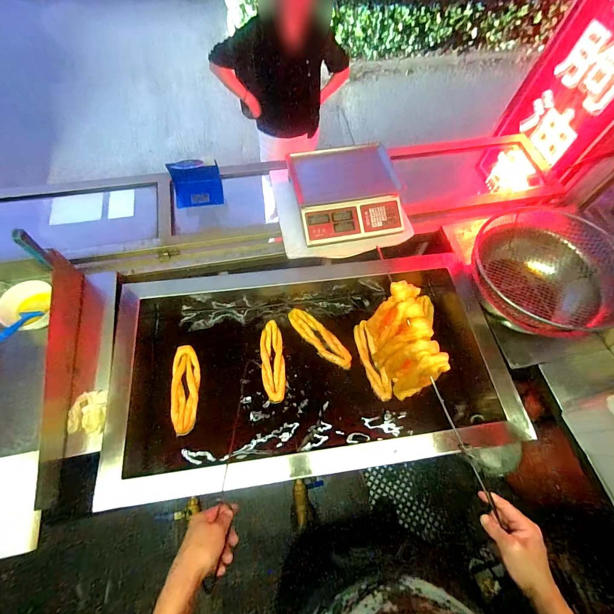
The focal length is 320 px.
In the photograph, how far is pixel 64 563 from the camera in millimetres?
962

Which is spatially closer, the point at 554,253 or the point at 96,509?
the point at 96,509

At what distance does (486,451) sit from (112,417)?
1.239 metres

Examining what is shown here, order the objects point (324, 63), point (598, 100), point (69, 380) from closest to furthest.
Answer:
point (69, 380)
point (598, 100)
point (324, 63)

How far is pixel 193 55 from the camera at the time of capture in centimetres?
156.8

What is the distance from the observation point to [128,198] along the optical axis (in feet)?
3.412

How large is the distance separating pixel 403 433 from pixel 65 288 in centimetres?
96.1

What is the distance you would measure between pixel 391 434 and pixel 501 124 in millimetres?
1335

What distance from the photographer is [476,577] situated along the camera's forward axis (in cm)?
74.5

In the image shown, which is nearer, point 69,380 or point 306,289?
point 69,380

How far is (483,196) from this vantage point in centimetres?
146.0

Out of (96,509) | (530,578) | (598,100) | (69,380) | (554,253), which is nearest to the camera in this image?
(530,578)

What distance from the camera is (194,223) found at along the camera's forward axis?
1.098m

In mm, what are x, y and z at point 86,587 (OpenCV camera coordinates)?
(-678, 863, 982)

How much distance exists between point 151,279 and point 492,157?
4.959 feet

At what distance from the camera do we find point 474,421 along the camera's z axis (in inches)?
33.67

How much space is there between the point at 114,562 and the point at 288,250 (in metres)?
1.162

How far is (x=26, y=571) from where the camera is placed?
0.898 metres

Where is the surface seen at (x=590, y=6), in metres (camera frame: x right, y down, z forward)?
(0.825, -0.874, 0.929)

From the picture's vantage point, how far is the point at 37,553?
0.922 meters

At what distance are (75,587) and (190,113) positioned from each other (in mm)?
1990

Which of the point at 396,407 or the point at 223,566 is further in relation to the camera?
the point at 396,407

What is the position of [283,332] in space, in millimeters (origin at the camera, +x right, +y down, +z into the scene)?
(-69, 75, 931)
